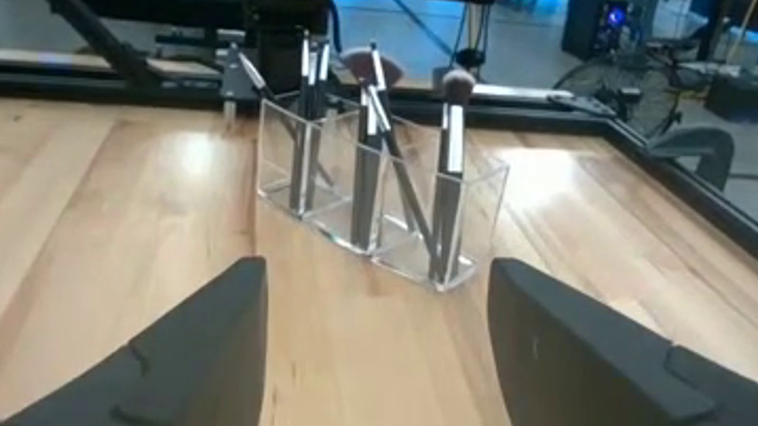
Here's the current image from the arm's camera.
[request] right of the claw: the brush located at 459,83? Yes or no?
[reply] Yes.
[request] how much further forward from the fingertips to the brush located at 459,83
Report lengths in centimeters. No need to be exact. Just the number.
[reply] 37
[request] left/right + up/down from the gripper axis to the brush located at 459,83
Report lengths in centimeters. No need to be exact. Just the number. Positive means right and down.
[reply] 9, 6
